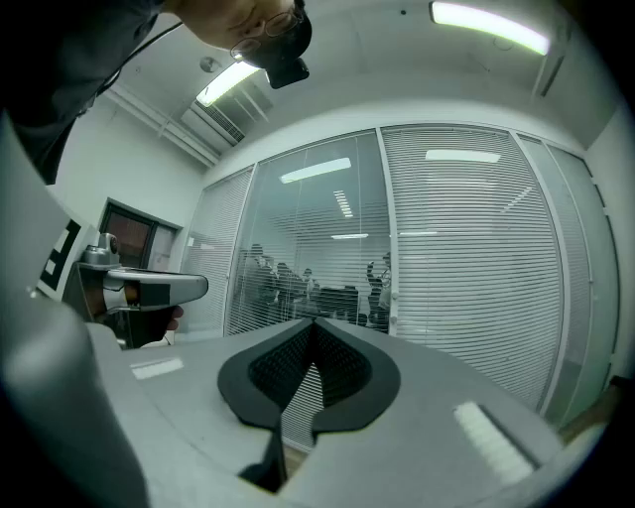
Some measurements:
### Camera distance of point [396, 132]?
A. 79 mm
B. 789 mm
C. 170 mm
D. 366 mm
B.

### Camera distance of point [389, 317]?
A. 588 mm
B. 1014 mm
A.

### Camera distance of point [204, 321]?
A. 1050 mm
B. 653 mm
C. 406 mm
A.

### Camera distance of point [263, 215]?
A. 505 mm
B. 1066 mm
B.

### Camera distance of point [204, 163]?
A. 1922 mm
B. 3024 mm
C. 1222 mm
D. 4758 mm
A.

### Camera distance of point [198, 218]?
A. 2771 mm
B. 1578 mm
B.

